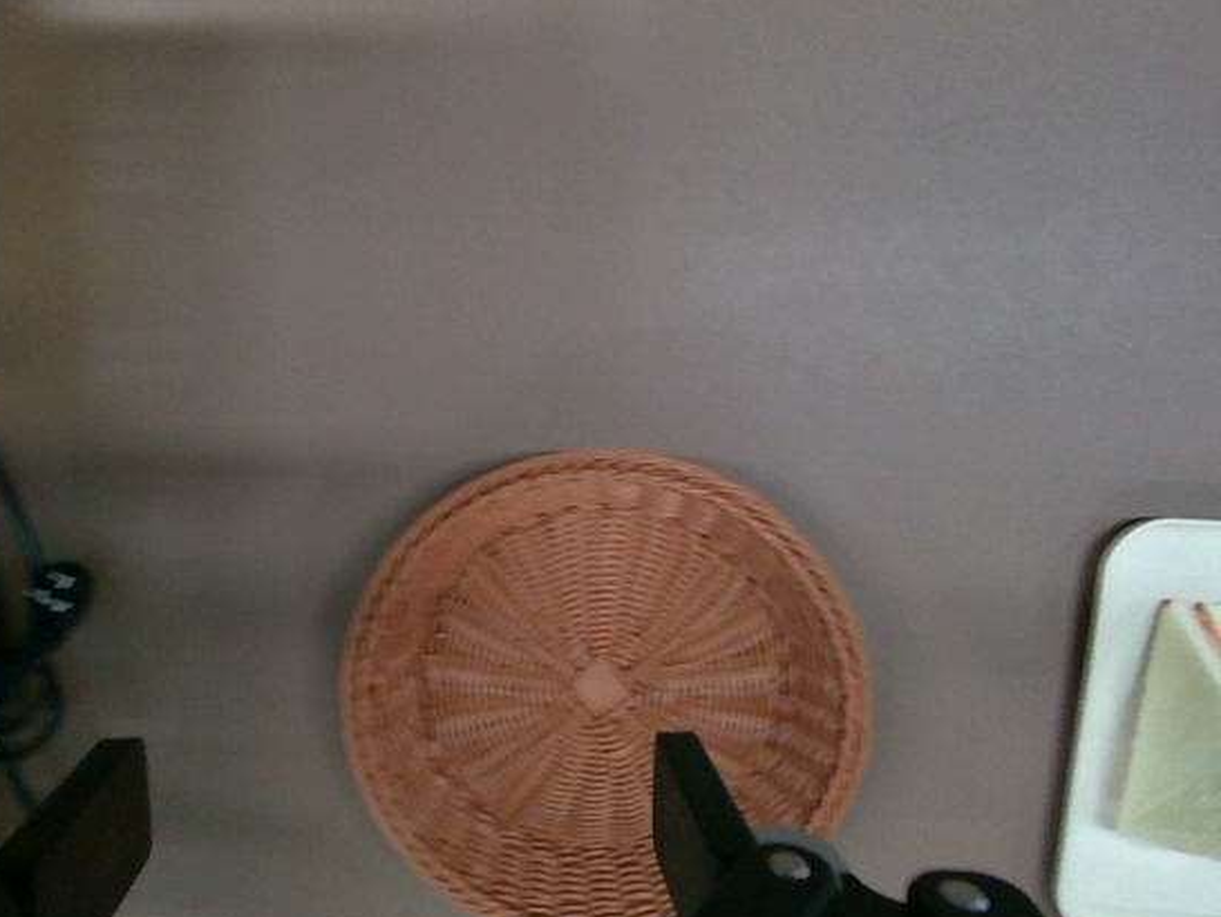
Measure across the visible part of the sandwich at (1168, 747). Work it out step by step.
Physical span ≈ 15.3 cm
Edges: (1168, 600), (1168, 846)
Span in the image = 846 - 600 = 246 px
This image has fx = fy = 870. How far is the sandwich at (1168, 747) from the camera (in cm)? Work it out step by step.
Depth = focal length × physical span / span in the image = 870 × 15.3 / 246 = 54.1 cm
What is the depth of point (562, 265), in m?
0.504
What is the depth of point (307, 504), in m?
0.536
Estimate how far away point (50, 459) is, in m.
0.547
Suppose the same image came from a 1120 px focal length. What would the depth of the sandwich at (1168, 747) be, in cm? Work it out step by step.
Depth = focal length × physical span / span in the image = 1120 × 15.3 / 246 = 69.7 cm
